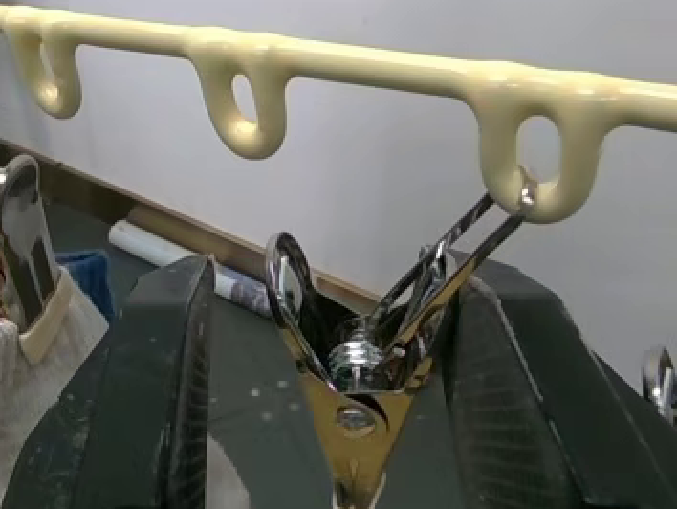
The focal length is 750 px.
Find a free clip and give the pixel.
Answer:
[366, 379]

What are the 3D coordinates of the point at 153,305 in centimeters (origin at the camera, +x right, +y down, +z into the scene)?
(-2.1, 0.6, 8.3)

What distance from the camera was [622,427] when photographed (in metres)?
0.07

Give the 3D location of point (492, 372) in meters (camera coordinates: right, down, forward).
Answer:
(0.017, 0.013, 0.085)

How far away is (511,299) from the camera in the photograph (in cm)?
8.4

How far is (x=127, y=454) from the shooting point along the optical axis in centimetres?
6.5

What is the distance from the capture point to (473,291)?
9.2 centimetres

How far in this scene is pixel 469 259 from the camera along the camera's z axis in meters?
0.10

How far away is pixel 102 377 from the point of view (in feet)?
0.24

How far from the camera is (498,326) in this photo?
82 mm

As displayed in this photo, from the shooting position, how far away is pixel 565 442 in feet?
0.22
